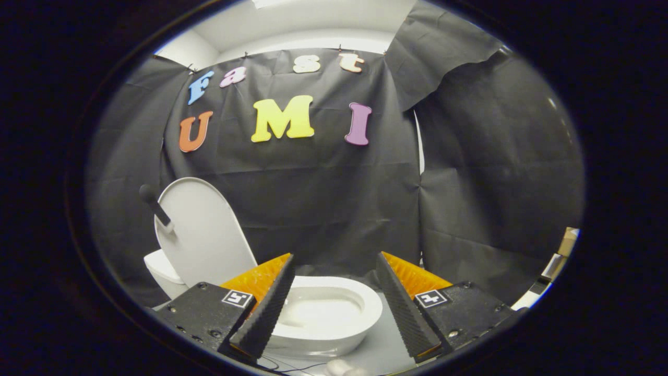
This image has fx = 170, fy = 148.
the point at (243, 160) depth = 90.1 centimetres
measured depth of the point at (232, 181) = 91.0 centimetres
depth to the point at (441, 119) = 65.1 centimetres
depth offset the point at (384, 163) relative to the point at (336, 291) = 52.7 centimetres
the point at (224, 96) camera depth = 80.2 centimetres
camera-to-point at (236, 81) distance = 78.0 centimetres
the point at (336, 291) → the point at (243, 160) length = 94.1 centimetres
